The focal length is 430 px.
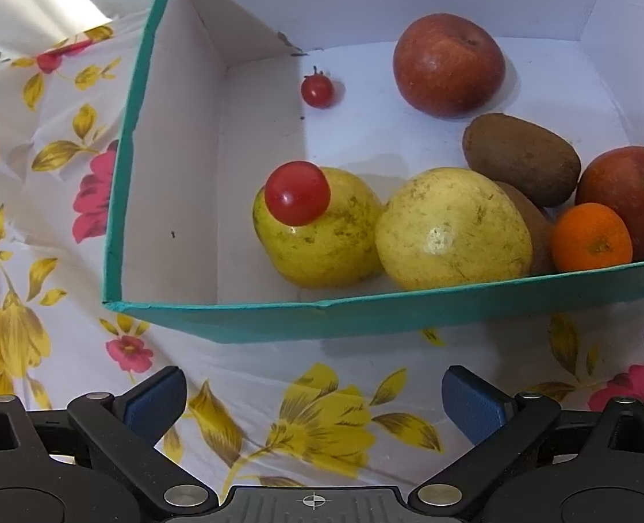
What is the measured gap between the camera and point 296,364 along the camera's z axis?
0.749 feet

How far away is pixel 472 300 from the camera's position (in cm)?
14.1

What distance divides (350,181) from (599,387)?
178 millimetres

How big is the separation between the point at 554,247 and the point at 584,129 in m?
0.13

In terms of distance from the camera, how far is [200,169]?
9.30 inches

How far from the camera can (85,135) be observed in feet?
0.95

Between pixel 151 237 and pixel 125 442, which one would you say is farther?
pixel 151 237

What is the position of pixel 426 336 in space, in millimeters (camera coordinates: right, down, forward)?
(55, 40, 221)

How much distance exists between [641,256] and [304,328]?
17.2 centimetres

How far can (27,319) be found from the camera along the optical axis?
0.25m

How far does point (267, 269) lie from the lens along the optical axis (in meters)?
0.24

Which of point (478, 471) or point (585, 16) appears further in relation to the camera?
point (585, 16)

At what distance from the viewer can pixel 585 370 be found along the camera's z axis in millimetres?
201

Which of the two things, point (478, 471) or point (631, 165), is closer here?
point (478, 471)

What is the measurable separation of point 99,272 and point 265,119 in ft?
0.50

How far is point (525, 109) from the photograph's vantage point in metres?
0.25

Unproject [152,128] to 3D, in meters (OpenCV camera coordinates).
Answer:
(-0.077, -0.061, 0.180)
